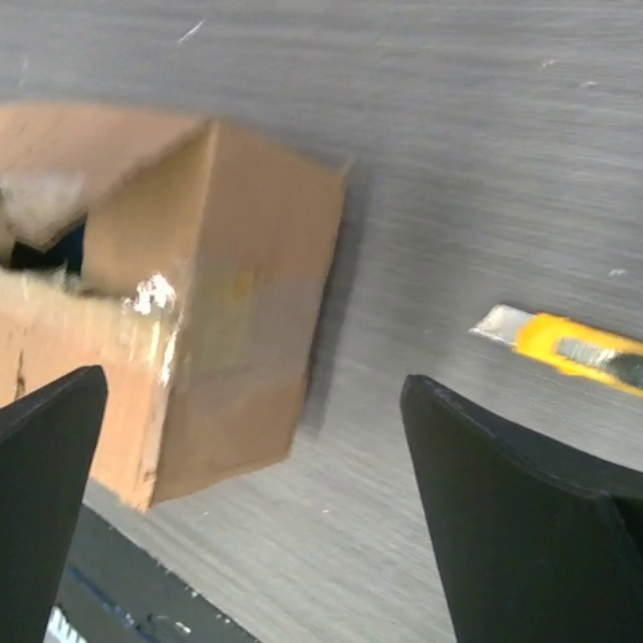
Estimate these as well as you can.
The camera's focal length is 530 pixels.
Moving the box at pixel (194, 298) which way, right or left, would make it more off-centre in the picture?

left

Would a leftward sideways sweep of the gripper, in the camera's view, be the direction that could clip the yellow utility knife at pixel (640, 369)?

no

